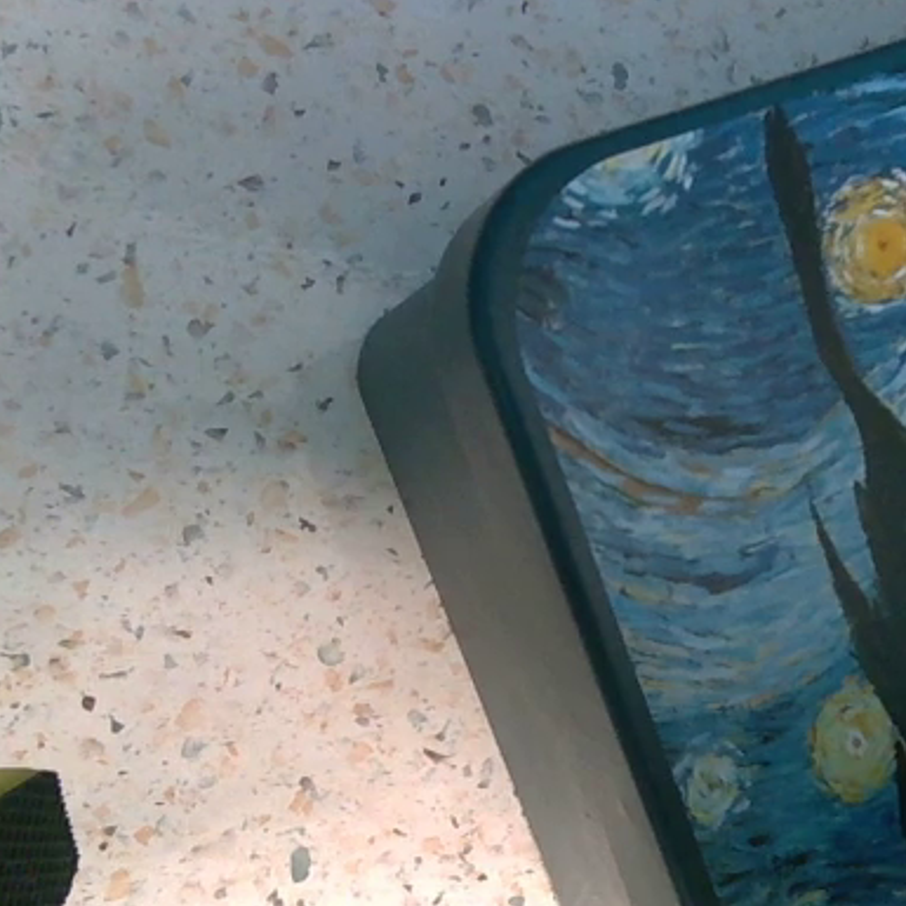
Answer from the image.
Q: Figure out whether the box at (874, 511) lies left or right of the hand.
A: right
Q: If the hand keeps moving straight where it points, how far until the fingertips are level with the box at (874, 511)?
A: 1.0 centimetres
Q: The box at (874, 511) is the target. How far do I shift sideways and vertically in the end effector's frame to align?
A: right 3.5 centimetres / up 3.1 centimetres
